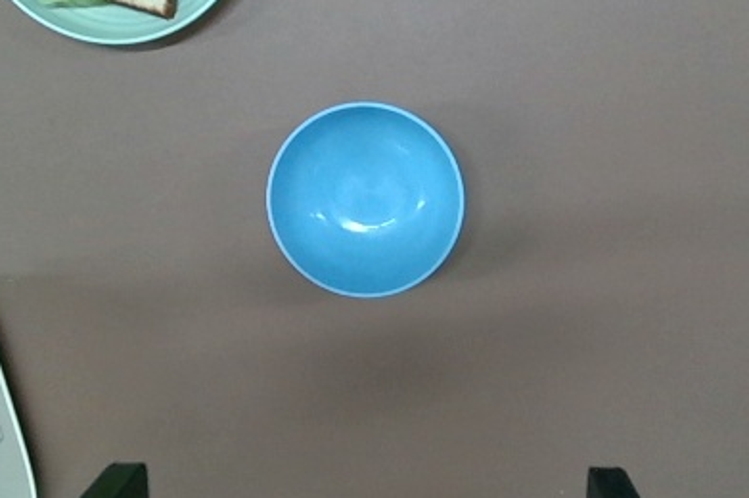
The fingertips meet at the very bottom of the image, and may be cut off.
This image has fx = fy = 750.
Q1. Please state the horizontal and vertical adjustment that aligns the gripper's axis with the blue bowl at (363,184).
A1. Translate 3.1 cm to the left and 4.2 cm up.

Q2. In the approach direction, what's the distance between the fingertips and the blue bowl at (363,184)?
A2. About 39.2 cm, forward only.

